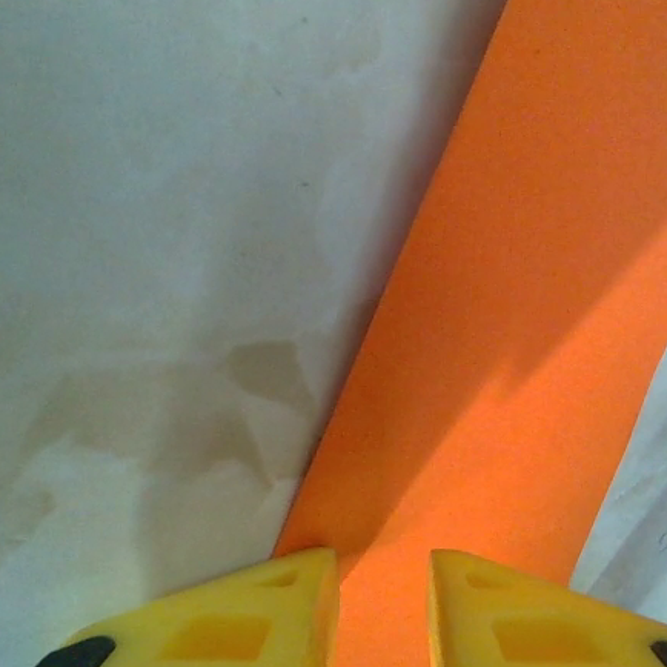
- the orange sheet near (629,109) vert. offset from the gripper axis, wrist cam: up 65 millimetres
- required lateral move for the orange sheet: right
- end effector to the orange sheet axial: 43 millimetres
